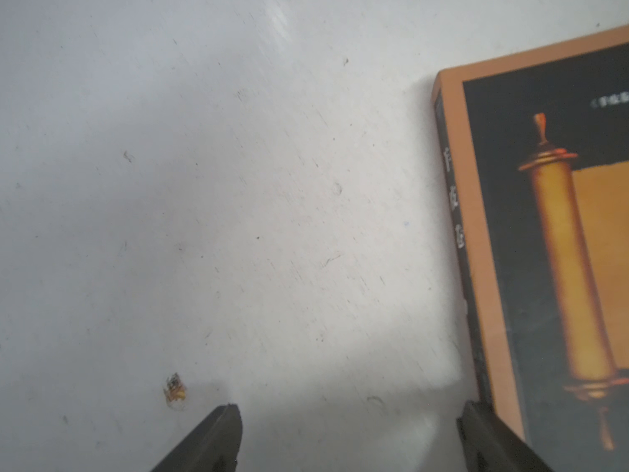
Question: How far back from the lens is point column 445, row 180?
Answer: 11.2 cm

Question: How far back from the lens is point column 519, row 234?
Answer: 9.6 cm

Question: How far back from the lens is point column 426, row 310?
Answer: 10.3 cm

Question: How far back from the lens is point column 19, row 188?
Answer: 13.2 cm

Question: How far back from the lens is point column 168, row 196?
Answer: 12.3 cm

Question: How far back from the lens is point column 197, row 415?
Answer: 10.5 cm

